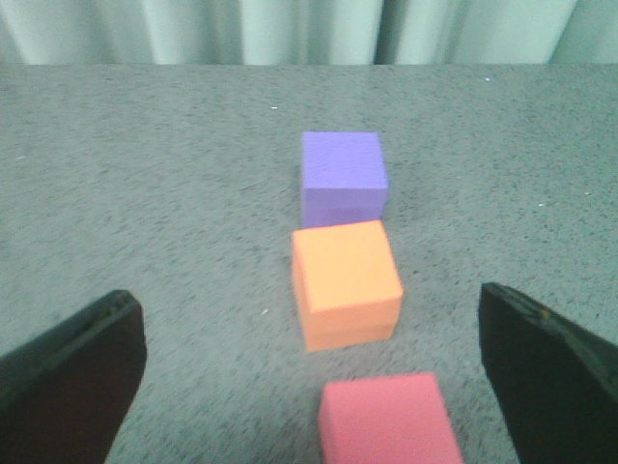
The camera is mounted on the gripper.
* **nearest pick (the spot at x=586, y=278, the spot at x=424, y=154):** the spot at x=586, y=278
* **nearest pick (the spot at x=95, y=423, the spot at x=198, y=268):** the spot at x=95, y=423
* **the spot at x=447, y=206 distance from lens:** 40.8 cm
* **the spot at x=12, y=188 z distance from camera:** 39.6 cm
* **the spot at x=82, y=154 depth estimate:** 42.4 cm
